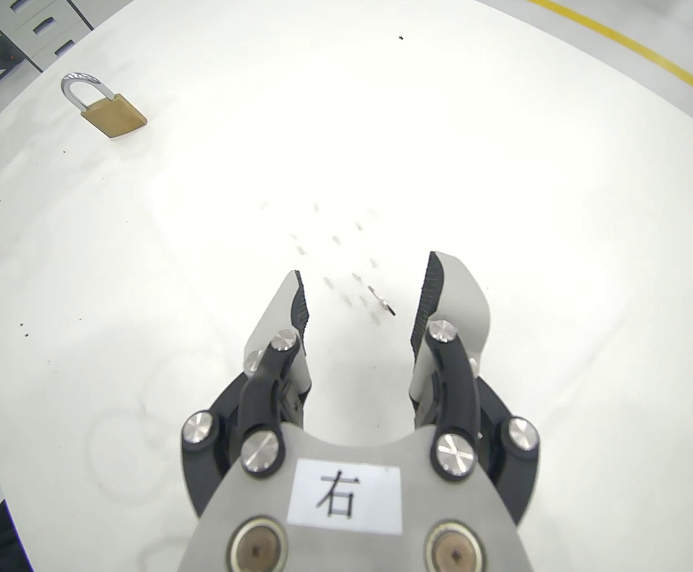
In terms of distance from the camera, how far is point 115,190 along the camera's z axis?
219 millimetres

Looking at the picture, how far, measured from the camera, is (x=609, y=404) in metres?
0.121

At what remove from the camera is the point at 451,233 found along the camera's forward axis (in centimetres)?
15.5

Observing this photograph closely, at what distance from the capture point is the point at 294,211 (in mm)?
178

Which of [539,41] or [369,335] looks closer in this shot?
[369,335]

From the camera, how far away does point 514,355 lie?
0.438 feet

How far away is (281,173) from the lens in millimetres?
188

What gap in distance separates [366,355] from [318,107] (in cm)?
19.1

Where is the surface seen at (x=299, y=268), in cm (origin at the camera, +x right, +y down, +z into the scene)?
(-2.9, -1.1, 16.6)

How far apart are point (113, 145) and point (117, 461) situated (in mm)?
273

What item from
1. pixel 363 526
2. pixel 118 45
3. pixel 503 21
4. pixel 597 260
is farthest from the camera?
pixel 118 45

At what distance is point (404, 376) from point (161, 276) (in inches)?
6.97

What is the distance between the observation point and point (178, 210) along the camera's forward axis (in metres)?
0.197

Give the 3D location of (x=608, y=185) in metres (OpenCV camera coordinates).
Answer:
(0.157, -0.059, 0.146)

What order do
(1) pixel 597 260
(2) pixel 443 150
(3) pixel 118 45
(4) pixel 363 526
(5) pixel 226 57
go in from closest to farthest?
(4) pixel 363 526 < (1) pixel 597 260 < (2) pixel 443 150 < (5) pixel 226 57 < (3) pixel 118 45

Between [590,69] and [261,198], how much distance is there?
26.0 cm

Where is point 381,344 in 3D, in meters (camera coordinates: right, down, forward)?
(0.019, 0.032, 0.146)

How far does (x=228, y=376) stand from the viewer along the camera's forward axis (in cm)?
15.7

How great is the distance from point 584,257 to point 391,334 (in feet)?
0.372

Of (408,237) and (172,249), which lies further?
(172,249)

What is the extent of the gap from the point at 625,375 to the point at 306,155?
8.96 inches

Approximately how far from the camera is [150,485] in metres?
0.150

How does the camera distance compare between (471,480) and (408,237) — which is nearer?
(471,480)
